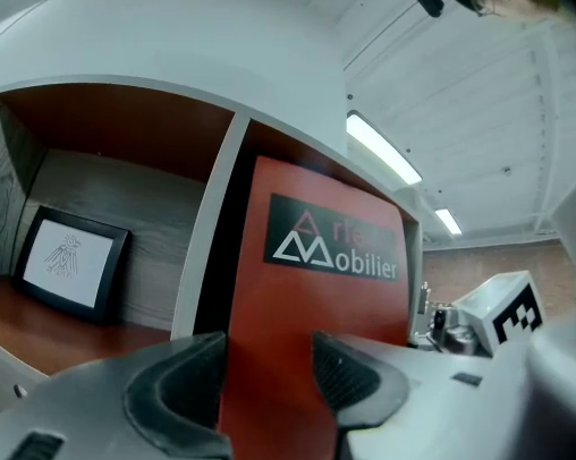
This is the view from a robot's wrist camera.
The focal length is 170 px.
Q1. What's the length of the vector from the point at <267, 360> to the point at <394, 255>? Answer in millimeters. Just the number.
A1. 154

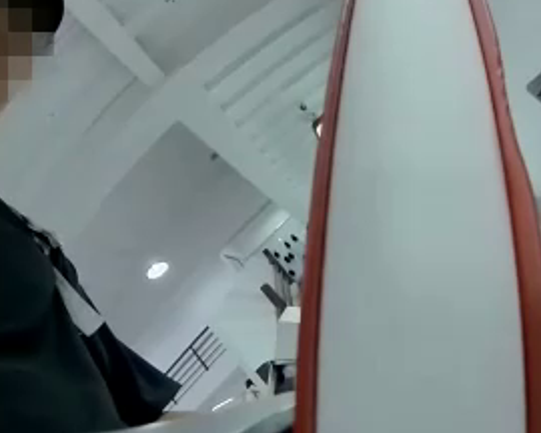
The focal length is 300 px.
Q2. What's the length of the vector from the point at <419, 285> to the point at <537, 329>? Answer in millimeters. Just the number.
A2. 29

